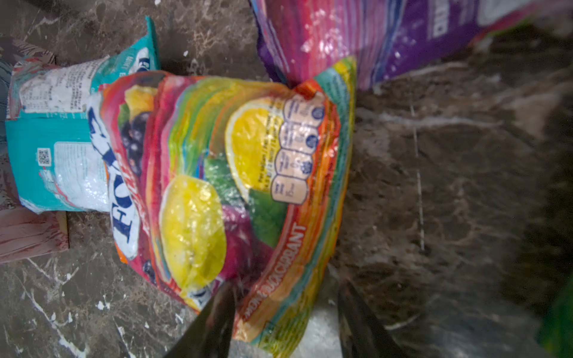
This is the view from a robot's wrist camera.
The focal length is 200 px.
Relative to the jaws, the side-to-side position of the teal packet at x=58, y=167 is six inches to the left.
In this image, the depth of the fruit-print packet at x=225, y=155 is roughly three inches.
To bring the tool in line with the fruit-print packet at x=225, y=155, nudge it left.
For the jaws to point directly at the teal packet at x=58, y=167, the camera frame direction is up.
